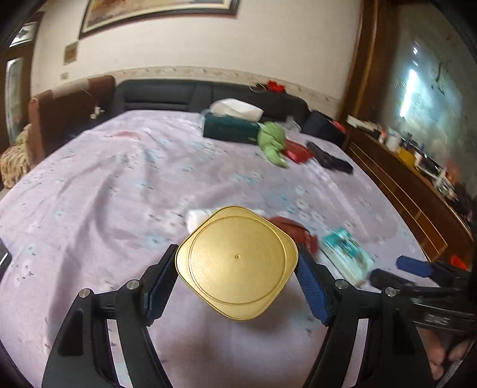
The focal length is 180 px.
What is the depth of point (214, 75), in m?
1.401
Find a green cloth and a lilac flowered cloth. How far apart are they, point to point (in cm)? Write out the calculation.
Green cloth: pixel (272, 136), depth: about 41.8 cm
Lilac flowered cloth: pixel (100, 210), depth: about 18.7 cm
Offset in the image plane: about 30.7 cm
Depth offset = 41.8 - 18.7 = 23.1 cm
Total distance = sqrt(offset in the image plane^2 + depth offset^2) = sqrt(30.7^2 + 23.1^2) = 38.4 cm
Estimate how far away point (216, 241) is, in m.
0.104
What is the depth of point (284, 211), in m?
0.269
